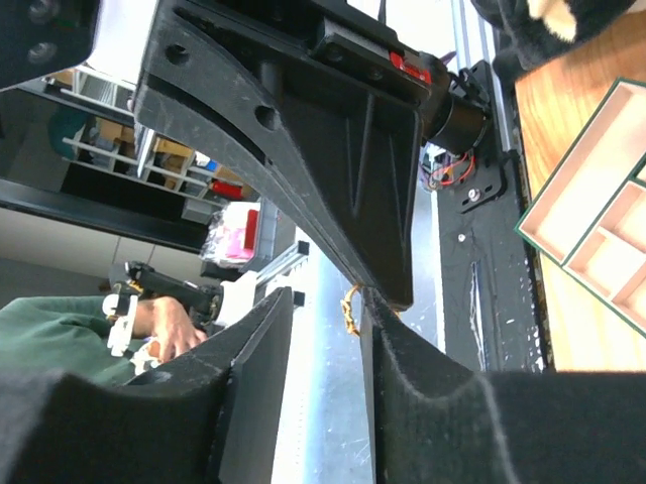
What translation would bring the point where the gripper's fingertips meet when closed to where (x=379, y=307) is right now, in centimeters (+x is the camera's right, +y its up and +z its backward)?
(1.5, 0.1, 3.1)

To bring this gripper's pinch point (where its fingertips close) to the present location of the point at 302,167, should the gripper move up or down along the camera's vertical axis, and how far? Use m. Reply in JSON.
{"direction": "up", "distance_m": 0.044}

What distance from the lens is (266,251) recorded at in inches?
156.61

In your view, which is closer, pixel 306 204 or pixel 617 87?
pixel 306 204

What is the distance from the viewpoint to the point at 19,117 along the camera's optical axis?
4467 mm

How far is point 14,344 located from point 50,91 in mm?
4014

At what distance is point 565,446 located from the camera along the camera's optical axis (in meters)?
0.029

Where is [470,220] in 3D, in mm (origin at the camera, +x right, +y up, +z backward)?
(172, 25, -495)

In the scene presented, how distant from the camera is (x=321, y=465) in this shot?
0.651 metres

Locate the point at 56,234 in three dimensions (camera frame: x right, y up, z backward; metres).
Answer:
(-2.489, 0.071, -4.142)

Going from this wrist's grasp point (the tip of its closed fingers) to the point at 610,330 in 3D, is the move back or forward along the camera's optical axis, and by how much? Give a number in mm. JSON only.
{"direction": "forward", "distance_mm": 177}

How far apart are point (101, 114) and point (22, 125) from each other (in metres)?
0.924

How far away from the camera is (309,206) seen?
0.504 ft

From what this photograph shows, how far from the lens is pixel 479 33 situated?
569mm

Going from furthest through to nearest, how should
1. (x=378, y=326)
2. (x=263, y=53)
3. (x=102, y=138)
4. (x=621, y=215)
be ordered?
1. (x=102, y=138)
2. (x=621, y=215)
3. (x=263, y=53)
4. (x=378, y=326)

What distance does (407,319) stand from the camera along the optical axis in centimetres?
55.4

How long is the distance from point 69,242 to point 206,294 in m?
3.740

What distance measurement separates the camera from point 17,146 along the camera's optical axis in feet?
14.628

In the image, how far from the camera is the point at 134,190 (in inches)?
194.36

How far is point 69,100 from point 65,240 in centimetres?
133.8

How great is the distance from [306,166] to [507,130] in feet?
1.359

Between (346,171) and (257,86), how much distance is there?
0.141 ft

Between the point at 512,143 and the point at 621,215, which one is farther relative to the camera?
the point at 512,143

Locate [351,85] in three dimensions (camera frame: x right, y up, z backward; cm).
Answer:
(1.1, 5.8, -15.9)

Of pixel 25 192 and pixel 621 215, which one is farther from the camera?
pixel 25 192

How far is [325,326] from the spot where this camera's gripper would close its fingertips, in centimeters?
61.9

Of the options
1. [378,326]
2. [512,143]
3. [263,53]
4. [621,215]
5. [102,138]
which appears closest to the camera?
[378,326]
